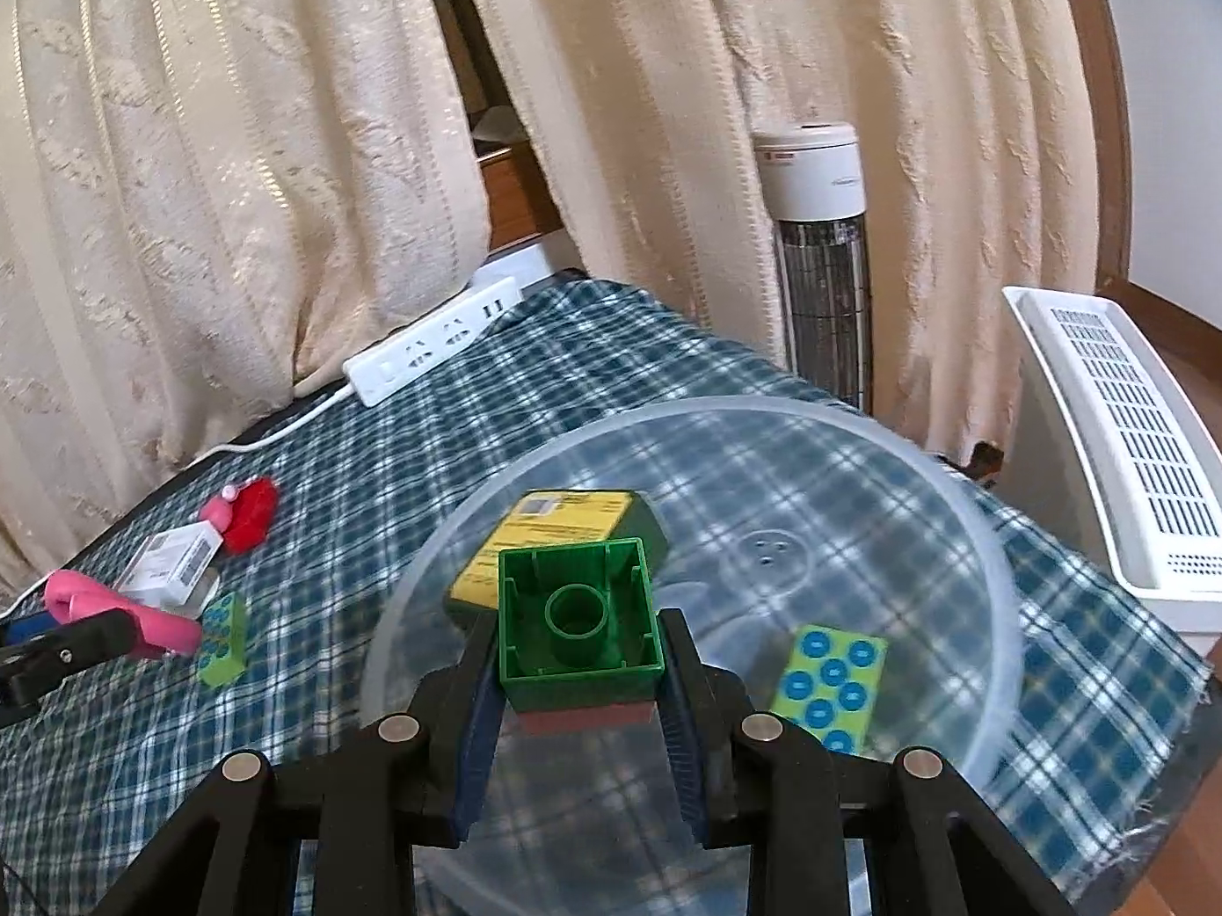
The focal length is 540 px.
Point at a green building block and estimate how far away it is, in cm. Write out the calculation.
Pixel: (593, 621)
Edge pixels: (570, 544), (585, 706)
Size in pixels = √((585 - 570)² + (706 - 544)²) = 163 px
Physical size ≈ 3.4 cm
Distance = focal length × physical size / size in pixels = 540 × 3.4 / 163 = 11.3 cm
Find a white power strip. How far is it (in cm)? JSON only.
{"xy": [413, 351], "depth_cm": 47.0}
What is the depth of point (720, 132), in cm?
40.4
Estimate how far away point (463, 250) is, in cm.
44.7
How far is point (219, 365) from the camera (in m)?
0.45
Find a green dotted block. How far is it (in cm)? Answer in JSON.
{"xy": [828, 685], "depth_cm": 14.4}
